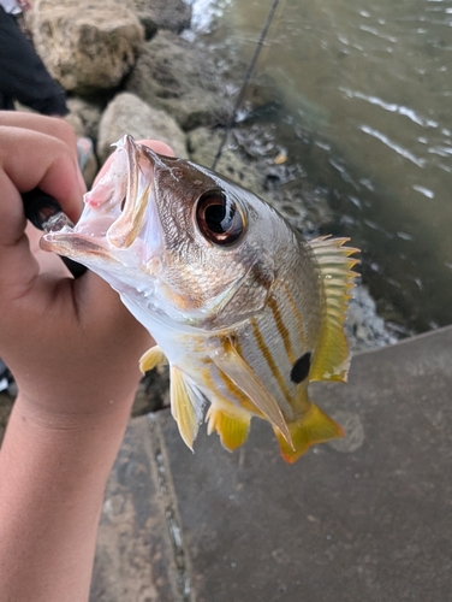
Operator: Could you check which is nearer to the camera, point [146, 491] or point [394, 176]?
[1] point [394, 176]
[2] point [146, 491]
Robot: [2] point [146, 491]
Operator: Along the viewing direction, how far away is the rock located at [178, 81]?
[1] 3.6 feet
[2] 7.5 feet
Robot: [2] 7.5 feet
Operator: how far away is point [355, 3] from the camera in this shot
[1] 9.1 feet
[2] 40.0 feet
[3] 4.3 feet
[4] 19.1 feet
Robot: [1] 9.1 feet
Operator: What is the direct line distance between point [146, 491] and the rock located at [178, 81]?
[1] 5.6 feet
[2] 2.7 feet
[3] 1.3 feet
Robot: [1] 5.6 feet
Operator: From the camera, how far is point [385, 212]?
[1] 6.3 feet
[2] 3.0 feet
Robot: [1] 6.3 feet
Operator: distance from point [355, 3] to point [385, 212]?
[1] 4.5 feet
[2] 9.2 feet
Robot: [1] 4.5 feet
